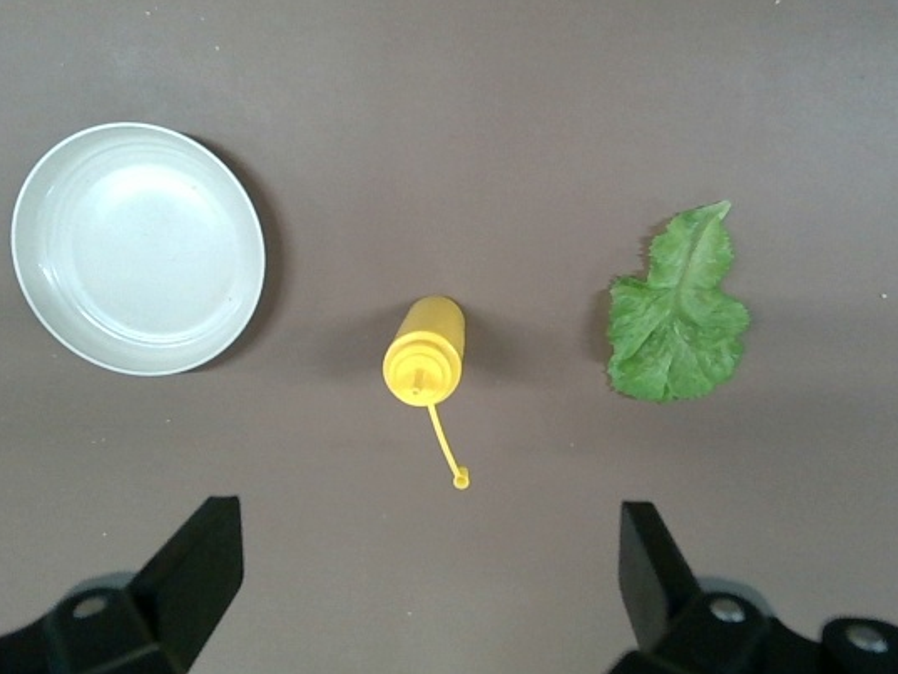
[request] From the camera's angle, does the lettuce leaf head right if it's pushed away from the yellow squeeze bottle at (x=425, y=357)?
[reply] Yes
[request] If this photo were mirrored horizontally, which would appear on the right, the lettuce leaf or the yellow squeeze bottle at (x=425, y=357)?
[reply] The yellow squeeze bottle
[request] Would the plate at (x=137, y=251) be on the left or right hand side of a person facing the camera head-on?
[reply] Right
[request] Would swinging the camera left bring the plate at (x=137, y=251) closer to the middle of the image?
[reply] Yes
